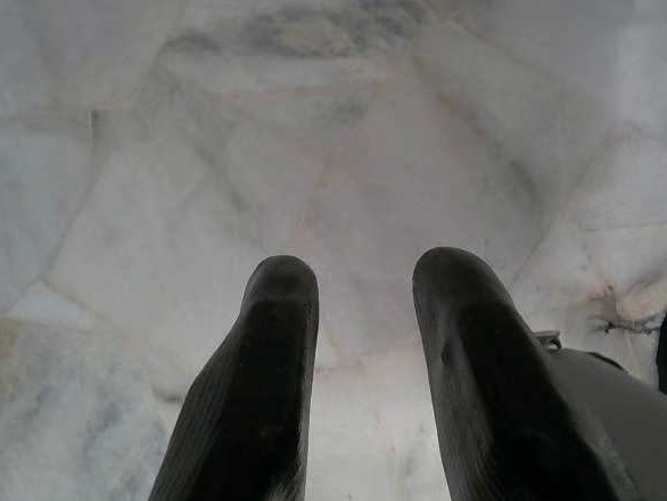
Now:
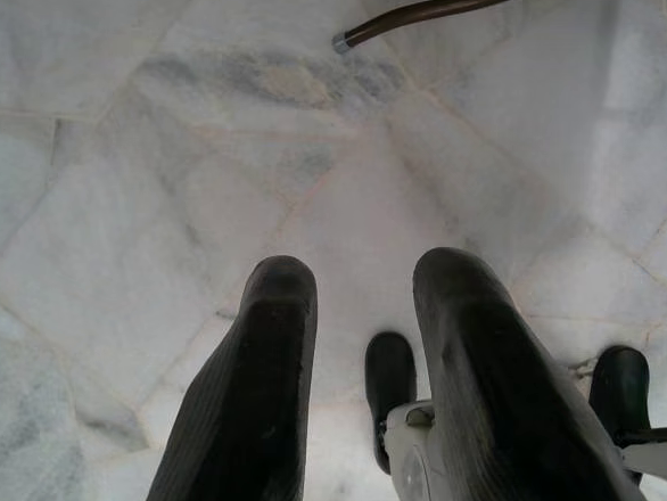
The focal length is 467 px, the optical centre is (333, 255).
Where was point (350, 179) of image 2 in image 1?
[385, 121]
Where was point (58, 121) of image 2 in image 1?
[94, 112]
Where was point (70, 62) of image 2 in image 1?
[96, 53]
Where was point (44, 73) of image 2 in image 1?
[74, 69]
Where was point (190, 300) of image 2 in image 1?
[246, 265]
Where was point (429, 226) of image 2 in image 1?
[472, 155]
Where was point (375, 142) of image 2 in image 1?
[405, 81]
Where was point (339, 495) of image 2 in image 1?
[420, 436]
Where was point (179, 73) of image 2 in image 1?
[202, 46]
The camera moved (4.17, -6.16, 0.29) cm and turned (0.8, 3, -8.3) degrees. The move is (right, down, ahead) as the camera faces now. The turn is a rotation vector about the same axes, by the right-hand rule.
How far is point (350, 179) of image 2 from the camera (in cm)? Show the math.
In image 1: (385, 121)
Lens distortion: small
Without the rotation = (385, 121) rotated by (-0.8, -3, 8.3) degrees = (378, 136)
Disparity in y = 136 - 179 = -43 px
Pixels from centre = 136 - 255 = -119 px
Depth = (focal length * move down - pixels from centre * move ahead) / disparity = (467 * (-6.16) - (-119) * 0.29) / (-43) = (-2876.72 - (-34.51)) / (-43) = -2842.21 / (-43) = 66.1 cm
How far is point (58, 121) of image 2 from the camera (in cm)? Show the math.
In image 1: (94, 112)
Lens distortion: small
Without the rotation = (94, 112) rotated by (-0.8, -3, 8.3) degrees = (87, 80)
Disparity in y = 80 - 121 = -41 px
Pixels from centre = 80 - 255 = -175 px
Depth = (focal length * move down - pixels from centre * move ahead) / disparity = (467 * (-6.16) - (-175) * 0.29) / (-41) = (-2876.72 - (-50.75)) / (-41) = -2825.97 / (-41) = 68.9 cm
